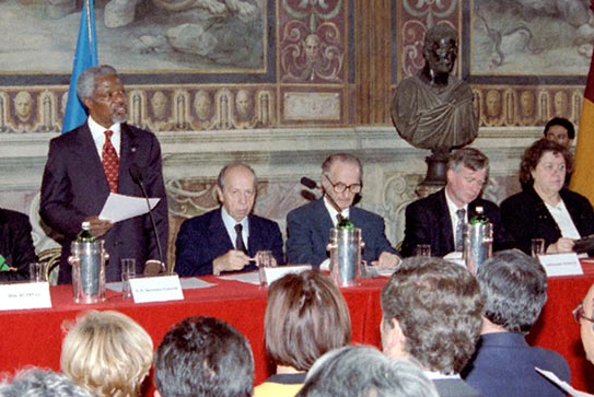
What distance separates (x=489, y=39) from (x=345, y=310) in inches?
241

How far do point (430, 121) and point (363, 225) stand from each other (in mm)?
1847

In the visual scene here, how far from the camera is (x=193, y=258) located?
19.3 feet

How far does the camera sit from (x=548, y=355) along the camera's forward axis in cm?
356

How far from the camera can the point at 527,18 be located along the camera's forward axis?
359 inches

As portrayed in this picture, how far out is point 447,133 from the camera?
25.5 feet

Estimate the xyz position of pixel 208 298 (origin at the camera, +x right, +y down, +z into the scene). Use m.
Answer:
(-0.34, 0.39, 4.57)

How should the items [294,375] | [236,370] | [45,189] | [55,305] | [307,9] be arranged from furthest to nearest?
[307,9] > [45,189] > [55,305] > [294,375] > [236,370]

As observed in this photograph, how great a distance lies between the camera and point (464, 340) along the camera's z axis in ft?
9.96

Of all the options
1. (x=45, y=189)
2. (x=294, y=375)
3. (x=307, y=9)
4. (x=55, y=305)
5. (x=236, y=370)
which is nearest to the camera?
(x=236, y=370)

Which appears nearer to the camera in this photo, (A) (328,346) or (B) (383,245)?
(A) (328,346)

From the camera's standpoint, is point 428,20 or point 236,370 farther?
point 428,20

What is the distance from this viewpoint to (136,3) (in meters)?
7.82

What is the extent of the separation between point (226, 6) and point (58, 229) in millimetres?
3075

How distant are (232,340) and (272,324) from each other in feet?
1.88

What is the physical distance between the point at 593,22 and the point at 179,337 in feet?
24.7

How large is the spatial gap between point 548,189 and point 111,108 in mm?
2338

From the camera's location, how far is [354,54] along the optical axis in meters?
8.56

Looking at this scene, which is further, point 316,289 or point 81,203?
point 81,203

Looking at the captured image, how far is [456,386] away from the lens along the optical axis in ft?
9.20

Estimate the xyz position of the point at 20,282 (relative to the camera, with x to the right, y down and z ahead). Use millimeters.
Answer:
(-1090, 332, 4615)

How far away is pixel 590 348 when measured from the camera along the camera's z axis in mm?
3240

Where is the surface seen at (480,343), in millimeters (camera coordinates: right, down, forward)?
(540, 428, 3529)
